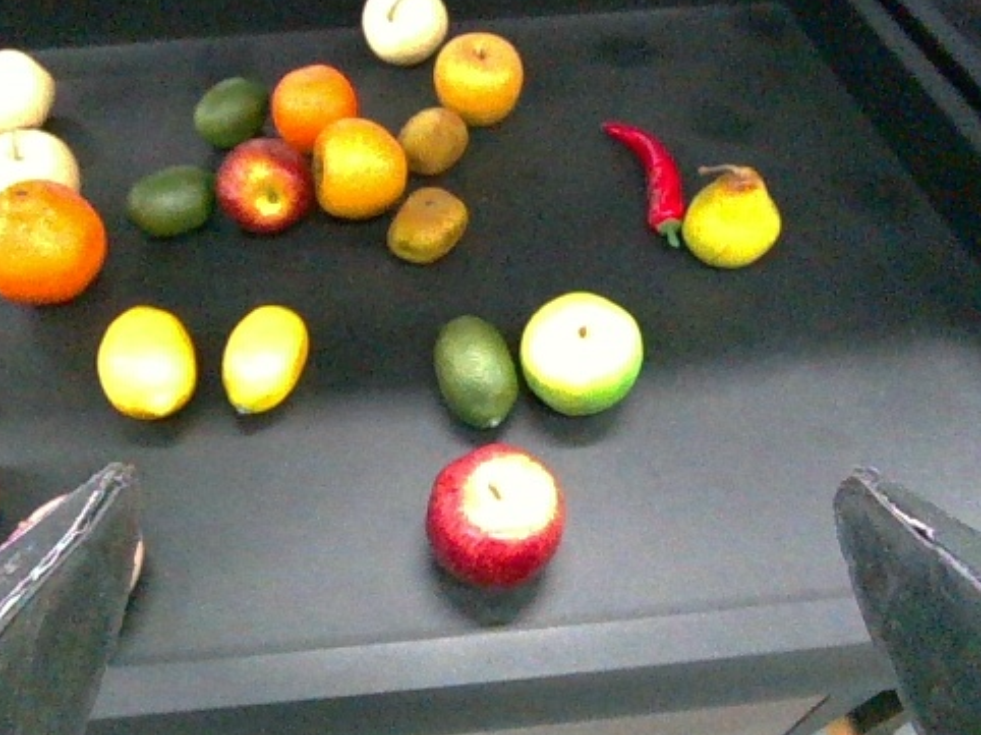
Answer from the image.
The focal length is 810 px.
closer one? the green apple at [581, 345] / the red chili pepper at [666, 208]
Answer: The green apple.
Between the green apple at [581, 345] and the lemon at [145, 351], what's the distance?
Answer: 29.9 cm.
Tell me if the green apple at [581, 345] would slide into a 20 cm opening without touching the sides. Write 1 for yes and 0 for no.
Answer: 1
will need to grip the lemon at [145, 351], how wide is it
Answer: 6.6 cm.
